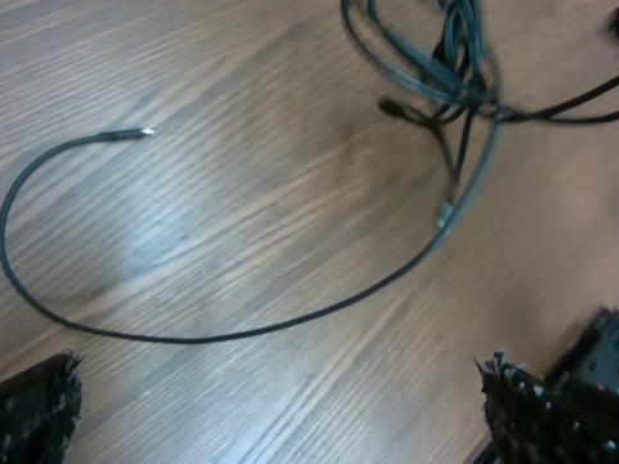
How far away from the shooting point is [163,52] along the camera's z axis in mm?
342

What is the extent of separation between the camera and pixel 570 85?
56.6 cm

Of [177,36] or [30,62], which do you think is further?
[177,36]

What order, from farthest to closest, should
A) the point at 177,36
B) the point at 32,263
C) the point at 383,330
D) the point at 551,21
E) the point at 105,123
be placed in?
1. the point at 551,21
2. the point at 383,330
3. the point at 177,36
4. the point at 105,123
5. the point at 32,263

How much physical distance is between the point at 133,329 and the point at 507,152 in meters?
0.451

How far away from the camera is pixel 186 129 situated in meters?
0.347

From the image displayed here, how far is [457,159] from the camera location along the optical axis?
474 mm

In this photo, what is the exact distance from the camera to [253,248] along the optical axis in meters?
0.368

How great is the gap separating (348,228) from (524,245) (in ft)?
0.799

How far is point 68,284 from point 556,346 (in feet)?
1.784

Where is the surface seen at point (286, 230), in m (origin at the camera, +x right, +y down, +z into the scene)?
(-0.021, -0.002, 0.382)

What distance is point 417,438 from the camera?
434mm

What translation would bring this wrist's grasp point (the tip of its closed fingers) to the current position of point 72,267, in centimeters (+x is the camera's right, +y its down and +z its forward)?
(-17.3, -0.7, 21.1)

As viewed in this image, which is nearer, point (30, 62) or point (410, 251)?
point (30, 62)

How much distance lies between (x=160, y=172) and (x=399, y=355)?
0.949 ft

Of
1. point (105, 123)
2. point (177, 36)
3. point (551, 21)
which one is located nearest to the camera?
point (105, 123)

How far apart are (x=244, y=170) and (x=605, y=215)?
50.7 cm

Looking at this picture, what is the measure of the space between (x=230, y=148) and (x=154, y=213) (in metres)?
0.086

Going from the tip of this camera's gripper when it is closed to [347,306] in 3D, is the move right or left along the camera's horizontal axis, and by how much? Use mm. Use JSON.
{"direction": "right", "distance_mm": 42}

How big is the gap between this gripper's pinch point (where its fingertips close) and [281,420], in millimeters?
309

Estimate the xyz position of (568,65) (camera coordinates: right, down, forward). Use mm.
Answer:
(340, -220, 565)

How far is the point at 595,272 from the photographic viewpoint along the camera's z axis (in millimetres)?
567

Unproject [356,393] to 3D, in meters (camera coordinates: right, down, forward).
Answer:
(0.045, 0.156, 0.406)

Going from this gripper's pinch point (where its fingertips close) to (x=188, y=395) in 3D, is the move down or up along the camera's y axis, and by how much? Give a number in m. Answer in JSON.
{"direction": "down", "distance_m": 0.100}

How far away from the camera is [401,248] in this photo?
17.17 inches

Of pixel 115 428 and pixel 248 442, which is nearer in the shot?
pixel 115 428

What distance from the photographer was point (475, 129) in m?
0.489
